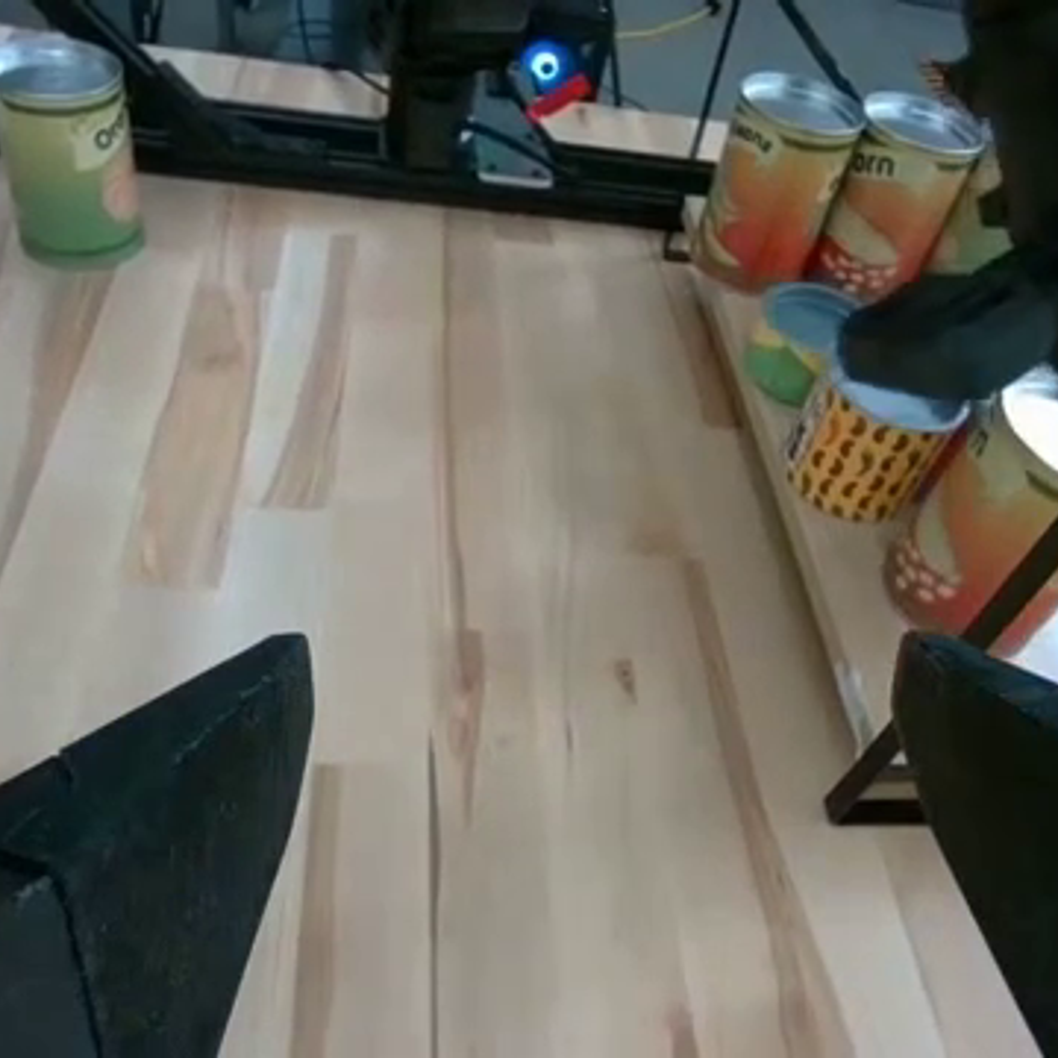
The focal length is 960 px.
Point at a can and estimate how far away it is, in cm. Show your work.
Position in the image: (51, 74)
Opposite edges: (5, 167), (130, 136)
Span in pixels = sqrt((130 - 5)^2 + (167 - 136)^2) = 129 px
Physical span: about 6.6 cm
Distance = focal length * physical span / span in pixels = 960 * 6.6 / 129 = 49.1 cm
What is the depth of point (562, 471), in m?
0.49
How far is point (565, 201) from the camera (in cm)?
65.1
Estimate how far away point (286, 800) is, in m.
0.10
